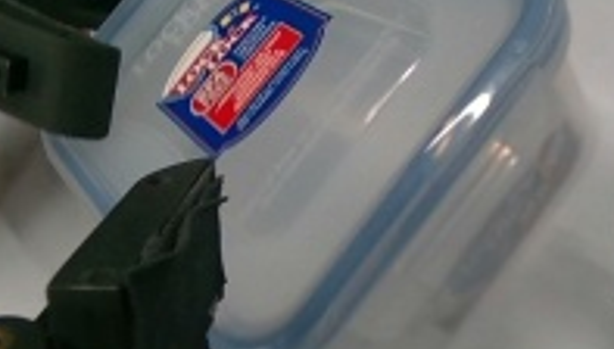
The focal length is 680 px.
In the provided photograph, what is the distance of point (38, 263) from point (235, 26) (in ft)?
0.45

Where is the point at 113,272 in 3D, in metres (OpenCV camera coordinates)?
(-0.019, 0.010, 0.069)

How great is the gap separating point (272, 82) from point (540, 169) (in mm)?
63

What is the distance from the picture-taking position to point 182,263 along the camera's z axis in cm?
7.9

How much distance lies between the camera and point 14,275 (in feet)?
0.84

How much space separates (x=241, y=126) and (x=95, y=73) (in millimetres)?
37

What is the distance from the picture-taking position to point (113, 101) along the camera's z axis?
17.4cm

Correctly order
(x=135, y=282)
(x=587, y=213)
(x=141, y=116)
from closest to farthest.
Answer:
(x=135, y=282)
(x=587, y=213)
(x=141, y=116)

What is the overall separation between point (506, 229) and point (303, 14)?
65mm

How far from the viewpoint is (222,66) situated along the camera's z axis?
155mm

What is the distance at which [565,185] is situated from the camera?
0.471 feet

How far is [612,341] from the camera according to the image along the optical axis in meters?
0.12

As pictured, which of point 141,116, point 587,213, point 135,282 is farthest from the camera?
point 141,116

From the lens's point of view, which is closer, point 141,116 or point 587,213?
point 587,213

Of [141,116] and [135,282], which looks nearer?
[135,282]

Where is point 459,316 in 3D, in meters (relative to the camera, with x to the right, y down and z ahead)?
(0.033, 0.031, 0.145)

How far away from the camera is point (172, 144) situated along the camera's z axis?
6.08 inches

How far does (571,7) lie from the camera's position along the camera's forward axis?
6.43 inches

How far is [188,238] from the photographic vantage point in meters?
0.08

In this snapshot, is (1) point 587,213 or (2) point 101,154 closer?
(1) point 587,213

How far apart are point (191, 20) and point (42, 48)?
0.04 meters

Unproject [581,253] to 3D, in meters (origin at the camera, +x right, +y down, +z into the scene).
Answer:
(0.056, 0.016, 0.135)
